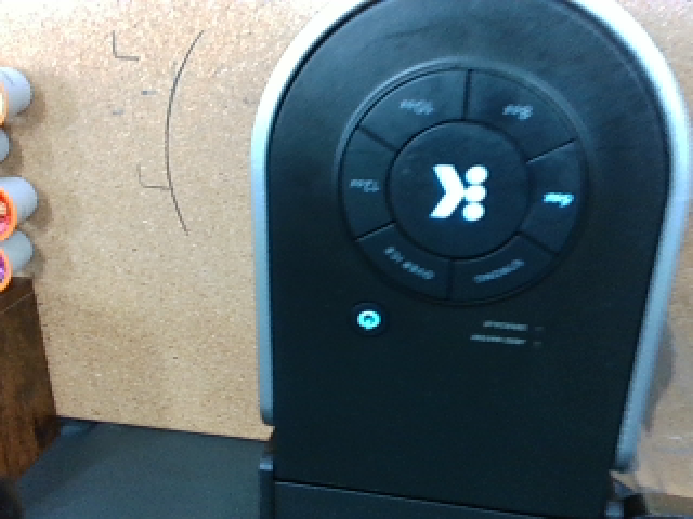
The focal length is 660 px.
Quick one: the surface at (133, 115) or the surface at (397, 184), which is farther out from the camera? Format: JSON
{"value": "surface at (133, 115)"}

The surface at (40, 290) nearer to the lens than the surface at (419, 219)? Format: JSON
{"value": false}

Is the separation between the surface at (566, 327) and the camera under 0.1m? Format: JSON
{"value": false}

Straight-line distance, the surface at (202, 392) to the surface at (397, 184)? Measure in m. Format: JSON
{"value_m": 0.463}

Please determine how far apart the surface at (566, 327) and the surface at (568, 29) are. Measure in m. Format: JSON
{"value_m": 0.082}

Of the surface at (568, 29) and the surface at (202, 392), which sits deeper in the scene? Format: JSON
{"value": "surface at (202, 392)"}

